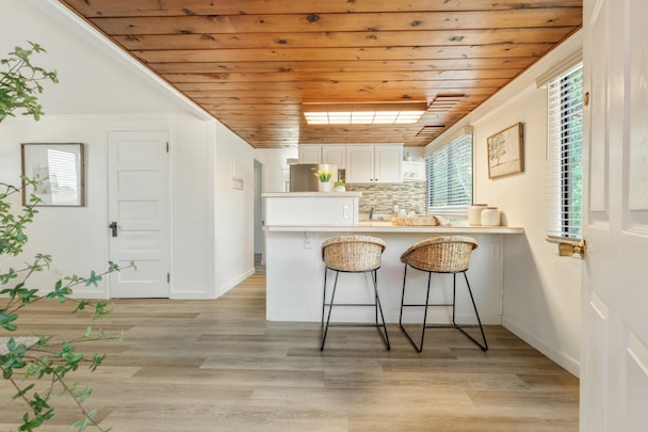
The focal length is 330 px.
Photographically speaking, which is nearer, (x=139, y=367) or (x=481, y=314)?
(x=139, y=367)

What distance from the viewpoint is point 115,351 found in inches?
99.6

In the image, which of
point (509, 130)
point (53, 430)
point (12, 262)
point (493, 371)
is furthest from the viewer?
point (12, 262)

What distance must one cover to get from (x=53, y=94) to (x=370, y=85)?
3.31 metres

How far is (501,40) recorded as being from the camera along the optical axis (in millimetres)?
2139

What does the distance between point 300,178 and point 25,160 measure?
3.37 m

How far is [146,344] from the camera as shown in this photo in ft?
8.84

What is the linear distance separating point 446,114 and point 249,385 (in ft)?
11.1

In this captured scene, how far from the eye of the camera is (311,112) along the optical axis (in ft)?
10.6

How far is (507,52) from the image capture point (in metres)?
2.32

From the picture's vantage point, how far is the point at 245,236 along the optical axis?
5.33 m

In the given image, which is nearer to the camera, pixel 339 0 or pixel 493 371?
pixel 339 0

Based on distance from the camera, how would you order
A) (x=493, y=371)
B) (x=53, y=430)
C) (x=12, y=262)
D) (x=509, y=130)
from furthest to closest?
1. (x=12, y=262)
2. (x=509, y=130)
3. (x=493, y=371)
4. (x=53, y=430)

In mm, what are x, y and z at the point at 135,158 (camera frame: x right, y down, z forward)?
(-2266, -693, 4047)

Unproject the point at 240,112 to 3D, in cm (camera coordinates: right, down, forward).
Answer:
(-93, -115, 373)

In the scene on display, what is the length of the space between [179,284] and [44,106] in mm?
2503

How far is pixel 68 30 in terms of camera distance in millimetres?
2418

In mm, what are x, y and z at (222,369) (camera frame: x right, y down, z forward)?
(-684, 1034, 2241)

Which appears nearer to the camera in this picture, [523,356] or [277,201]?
[523,356]

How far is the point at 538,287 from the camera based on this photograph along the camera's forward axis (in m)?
2.59

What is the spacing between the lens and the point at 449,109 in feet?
11.9

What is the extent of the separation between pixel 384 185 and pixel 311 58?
3.39 meters

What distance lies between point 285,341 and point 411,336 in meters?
1.08
